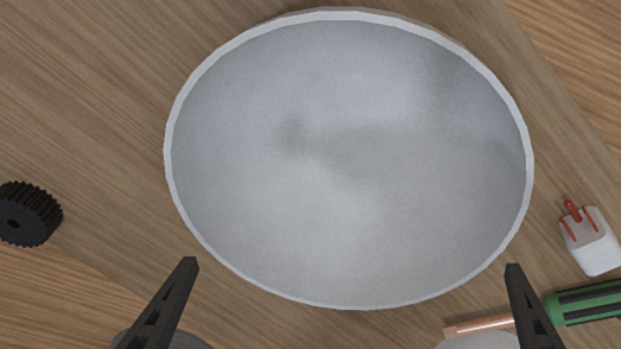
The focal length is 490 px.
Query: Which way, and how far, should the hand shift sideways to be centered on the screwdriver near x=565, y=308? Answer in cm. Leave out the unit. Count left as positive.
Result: -12.7
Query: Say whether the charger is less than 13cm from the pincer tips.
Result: No
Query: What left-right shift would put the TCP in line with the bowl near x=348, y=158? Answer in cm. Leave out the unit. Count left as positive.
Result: +1.1
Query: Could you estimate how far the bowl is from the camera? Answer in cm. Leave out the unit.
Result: 27.3
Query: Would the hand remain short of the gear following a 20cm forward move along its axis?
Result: No
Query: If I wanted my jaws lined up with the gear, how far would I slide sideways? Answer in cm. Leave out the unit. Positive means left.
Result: +20.1
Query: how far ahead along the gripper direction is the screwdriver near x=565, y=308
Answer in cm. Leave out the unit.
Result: 10.3
